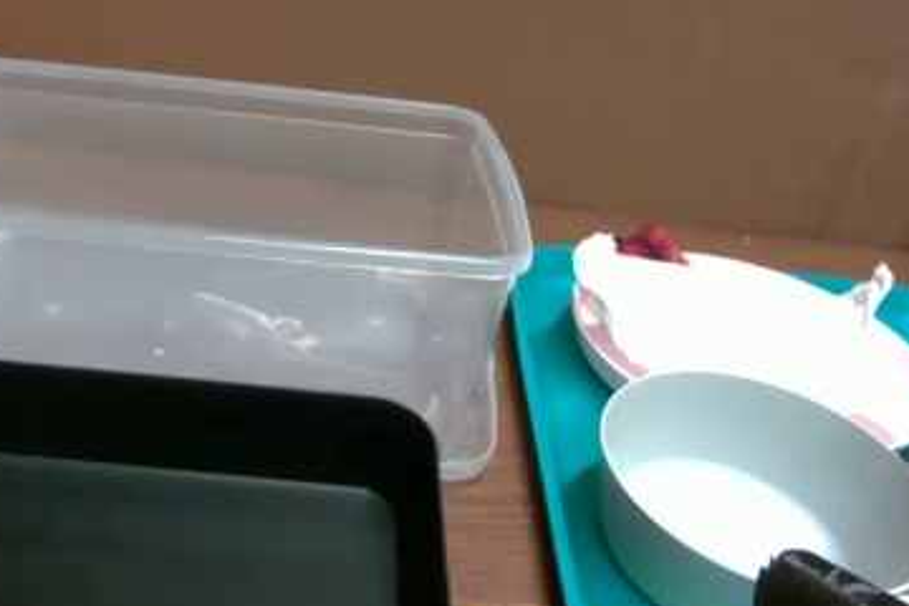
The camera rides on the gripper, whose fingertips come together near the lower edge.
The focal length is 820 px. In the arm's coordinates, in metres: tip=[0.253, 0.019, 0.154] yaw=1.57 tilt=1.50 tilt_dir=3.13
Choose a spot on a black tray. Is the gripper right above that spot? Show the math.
Black tray: at (195, 528)
Where the gripper would land: below the image
Error right in the image ≈ -0.046 m
Error up in the image ≈ 0.159 m
Image right, in the arm's axes = (cos(yaw), sin(yaw)) = (cos(1.57), sin(1.57)) = (0.001, 1.000)
Image up, in the arm's axes = (-sin(yaw), cos(yaw)) = (-1.000, 0.001)
Move = error right × image right + error up × image up = -0.046 × (0.001, 1.000) + 0.159 × (-1.000, 0.001) = (-0.159, -0.046) m
Target = tip + move = (0.253, 0.019) + (-0.159, -0.046) = (0.094, -0.027) m
Length of the move = √((-0.159)² + (-0.046)²) = 0.166 m
Lined up (within 0.02 m)? 0.166 ≥ 0.02, so no
